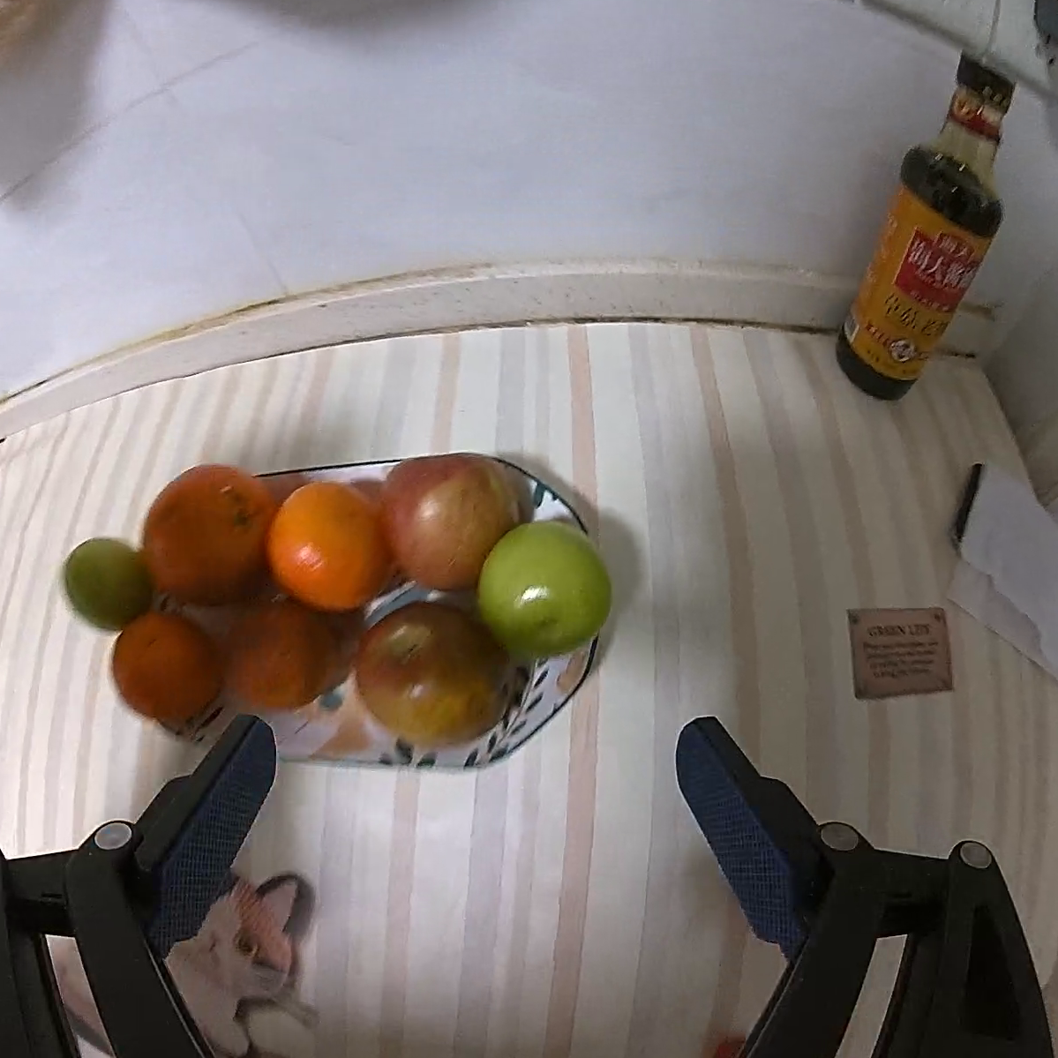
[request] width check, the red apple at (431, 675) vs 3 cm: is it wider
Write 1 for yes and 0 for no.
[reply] 1
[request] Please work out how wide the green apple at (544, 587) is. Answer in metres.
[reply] 0.053 m
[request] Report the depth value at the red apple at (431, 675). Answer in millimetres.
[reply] 205 mm
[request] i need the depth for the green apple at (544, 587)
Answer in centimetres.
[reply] 20.3 cm
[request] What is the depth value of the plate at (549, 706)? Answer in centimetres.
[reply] 22.7 cm
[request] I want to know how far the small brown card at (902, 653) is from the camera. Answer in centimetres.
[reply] 22.5 cm
